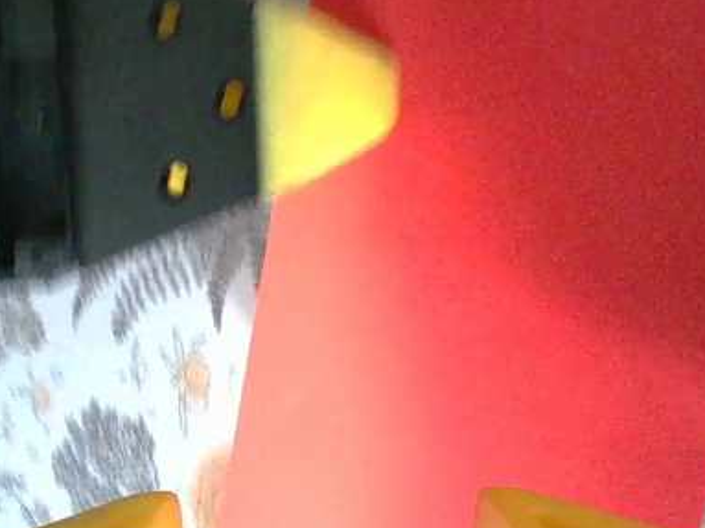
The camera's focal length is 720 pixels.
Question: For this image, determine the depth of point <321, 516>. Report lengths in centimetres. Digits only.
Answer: 18.6

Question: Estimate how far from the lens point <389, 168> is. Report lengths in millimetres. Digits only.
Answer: 166

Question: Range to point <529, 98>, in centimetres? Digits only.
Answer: 14.9

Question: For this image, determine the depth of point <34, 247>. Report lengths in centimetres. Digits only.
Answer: 12.9

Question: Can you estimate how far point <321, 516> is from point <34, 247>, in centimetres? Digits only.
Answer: 10.2

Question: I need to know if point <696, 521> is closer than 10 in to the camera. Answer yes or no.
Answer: yes

